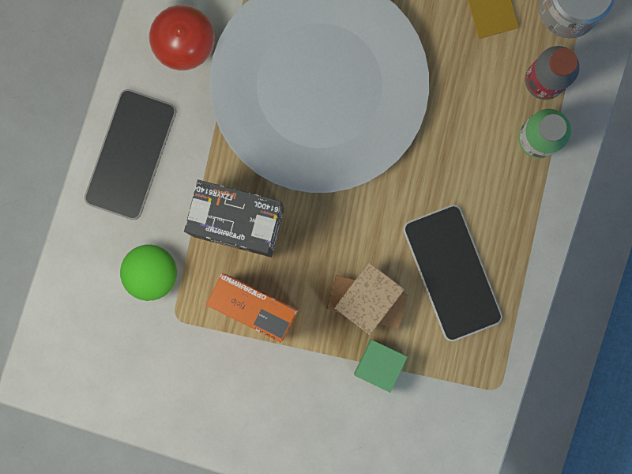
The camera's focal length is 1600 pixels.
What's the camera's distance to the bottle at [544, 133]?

Its depth is about 1.82 m.

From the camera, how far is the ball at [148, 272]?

That's 1.86 m.

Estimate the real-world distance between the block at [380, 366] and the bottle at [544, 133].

That's roughly 0.33 m.

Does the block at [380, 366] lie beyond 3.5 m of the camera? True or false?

false

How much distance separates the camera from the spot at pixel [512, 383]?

Around 1.92 m.

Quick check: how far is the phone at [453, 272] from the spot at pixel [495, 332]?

I'd say 0.09 m.

